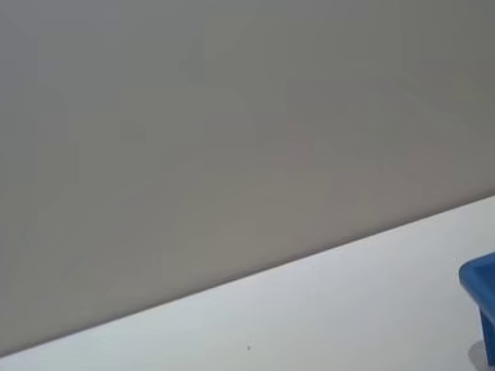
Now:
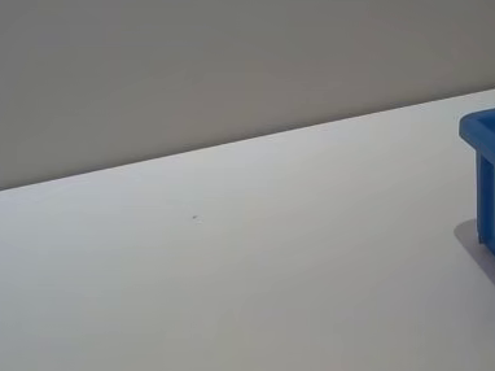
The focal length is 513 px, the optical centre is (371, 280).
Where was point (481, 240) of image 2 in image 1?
[490, 363]
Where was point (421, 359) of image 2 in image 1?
out of view
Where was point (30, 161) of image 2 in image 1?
[111, 299]
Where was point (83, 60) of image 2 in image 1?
[151, 215]
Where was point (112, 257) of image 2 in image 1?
out of view
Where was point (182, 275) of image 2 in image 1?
out of view
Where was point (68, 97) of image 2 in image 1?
[140, 245]
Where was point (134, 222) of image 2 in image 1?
[197, 357]
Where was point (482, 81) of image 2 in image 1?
out of view
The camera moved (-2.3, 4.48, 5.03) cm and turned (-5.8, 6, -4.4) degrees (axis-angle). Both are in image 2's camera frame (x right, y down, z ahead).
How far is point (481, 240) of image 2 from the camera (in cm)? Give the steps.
In image 1: (490, 363)
Lens distortion: small
With the camera's turn undone = (490, 363) rotated by (5.8, -6, 4.4) degrees = (429, 316)
Shift in y = 316 - 240 = 76 px
Pixels from centre = 316 - 280 = 36 px
Depth = (focal length * move down - pixels from centre * move ahead) / shift = (513 * 4.48 - 36 * 5.03) / 76 = (2298.24 - 181.08) / 76 = 2117.16 / 76 = 27.9 cm
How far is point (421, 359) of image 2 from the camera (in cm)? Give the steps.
In image 1: out of view, so can't triangulate
Estimated depth ~ 23.0 cm
